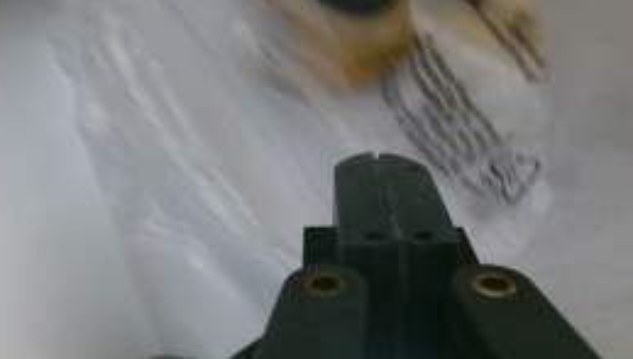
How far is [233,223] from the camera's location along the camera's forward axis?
18.3 cm

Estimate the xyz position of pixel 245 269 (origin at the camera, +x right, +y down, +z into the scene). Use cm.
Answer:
(-2.3, 2.9, 17.2)

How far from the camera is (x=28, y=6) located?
0.945 ft

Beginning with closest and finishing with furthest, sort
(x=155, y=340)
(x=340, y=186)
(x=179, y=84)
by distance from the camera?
(x=340, y=186) → (x=155, y=340) → (x=179, y=84)

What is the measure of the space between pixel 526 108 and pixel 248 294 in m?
0.116

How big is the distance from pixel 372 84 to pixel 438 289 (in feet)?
0.426

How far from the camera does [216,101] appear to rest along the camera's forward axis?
217mm

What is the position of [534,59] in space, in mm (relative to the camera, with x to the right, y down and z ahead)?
(83, -46, 198)

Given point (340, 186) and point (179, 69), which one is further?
point (179, 69)

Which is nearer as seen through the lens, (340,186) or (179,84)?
(340,186)

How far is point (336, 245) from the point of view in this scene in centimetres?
8.6

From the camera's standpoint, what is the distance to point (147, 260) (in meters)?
0.182

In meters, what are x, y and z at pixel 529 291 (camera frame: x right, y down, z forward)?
(0.028, 0.015, 0.068)

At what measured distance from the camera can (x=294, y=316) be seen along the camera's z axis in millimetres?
65

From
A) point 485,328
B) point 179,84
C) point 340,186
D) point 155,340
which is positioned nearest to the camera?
point 485,328

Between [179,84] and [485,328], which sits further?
[179,84]

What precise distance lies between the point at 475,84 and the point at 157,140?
0.124 m

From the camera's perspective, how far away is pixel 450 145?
18.5 cm

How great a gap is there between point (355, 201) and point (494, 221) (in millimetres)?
95

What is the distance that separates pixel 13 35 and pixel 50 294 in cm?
16.1

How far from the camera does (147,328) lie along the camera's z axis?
0.552 ft

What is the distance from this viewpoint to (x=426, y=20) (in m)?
0.214

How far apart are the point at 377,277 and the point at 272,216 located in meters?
0.106
